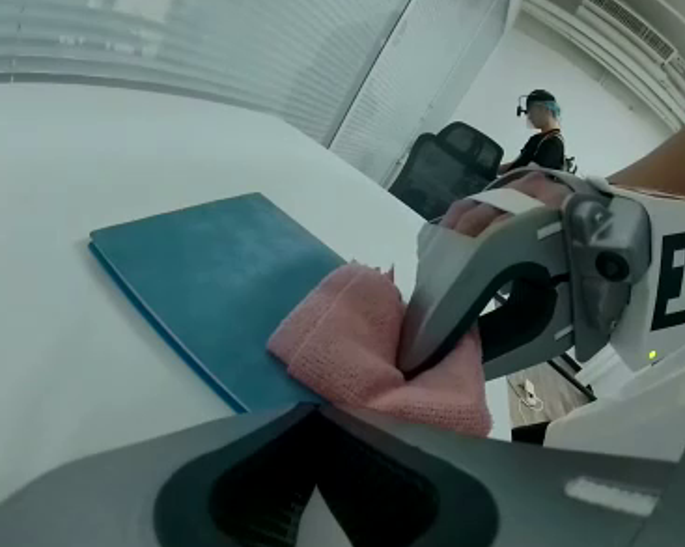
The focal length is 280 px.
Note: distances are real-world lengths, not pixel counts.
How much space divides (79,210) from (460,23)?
1843 mm

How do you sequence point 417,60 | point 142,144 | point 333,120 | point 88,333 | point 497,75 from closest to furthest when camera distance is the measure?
point 88,333 → point 142,144 → point 333,120 → point 417,60 → point 497,75

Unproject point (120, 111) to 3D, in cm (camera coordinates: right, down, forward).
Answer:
(-25.5, -19.2, 24.1)

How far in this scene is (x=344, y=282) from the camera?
0.512 ft

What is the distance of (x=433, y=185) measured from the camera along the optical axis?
138.1cm

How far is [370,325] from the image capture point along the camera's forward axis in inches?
5.77

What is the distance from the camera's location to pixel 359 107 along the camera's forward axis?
961 millimetres

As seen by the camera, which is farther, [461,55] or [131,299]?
[461,55]

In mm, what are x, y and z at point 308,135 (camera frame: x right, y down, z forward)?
(-100, -439, 834)

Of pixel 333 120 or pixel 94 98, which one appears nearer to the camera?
pixel 94 98

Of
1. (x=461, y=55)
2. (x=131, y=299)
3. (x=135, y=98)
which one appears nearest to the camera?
(x=131, y=299)

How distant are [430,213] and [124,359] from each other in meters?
1.463

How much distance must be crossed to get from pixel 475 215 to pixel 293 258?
125 mm

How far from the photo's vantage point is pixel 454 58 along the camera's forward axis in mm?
1478

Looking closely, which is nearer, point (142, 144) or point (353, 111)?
point (142, 144)

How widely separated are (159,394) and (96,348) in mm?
34

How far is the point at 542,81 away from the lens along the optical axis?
7.289 feet

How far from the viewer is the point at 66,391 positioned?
7.2 centimetres

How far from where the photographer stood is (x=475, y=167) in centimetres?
127.6

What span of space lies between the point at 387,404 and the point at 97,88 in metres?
0.482

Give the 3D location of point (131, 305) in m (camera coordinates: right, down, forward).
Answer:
(-0.100, 0.016, 0.112)

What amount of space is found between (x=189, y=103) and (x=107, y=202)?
13.66 inches

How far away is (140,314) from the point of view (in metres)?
0.112
